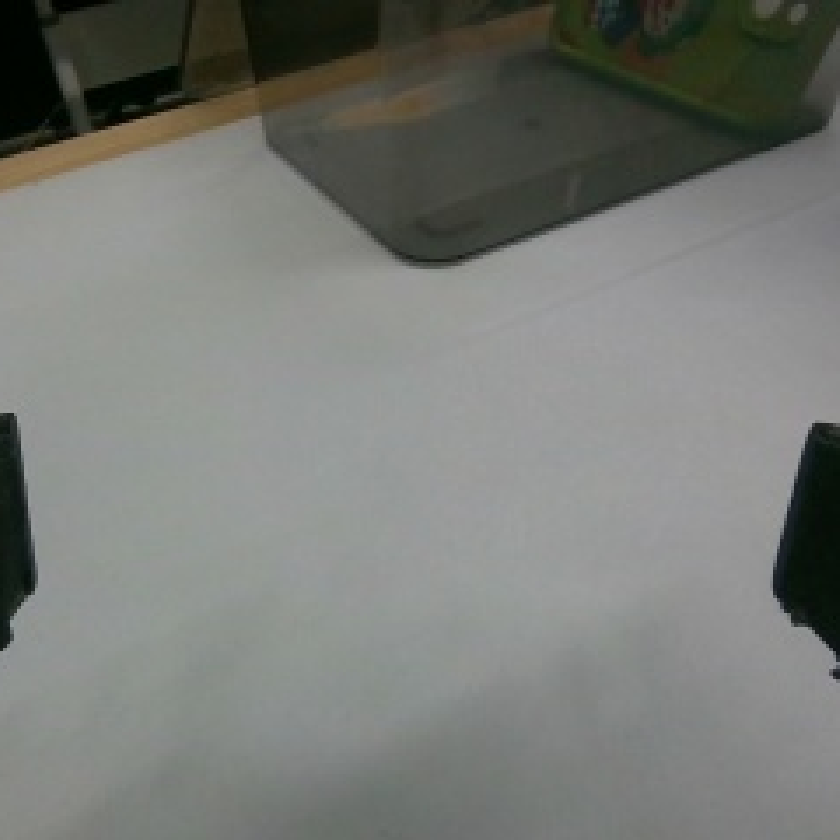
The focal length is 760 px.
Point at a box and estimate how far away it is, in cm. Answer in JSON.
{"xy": [477, 117], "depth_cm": 25.3}
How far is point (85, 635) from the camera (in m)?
0.187
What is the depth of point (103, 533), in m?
0.210
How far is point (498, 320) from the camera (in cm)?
26.2
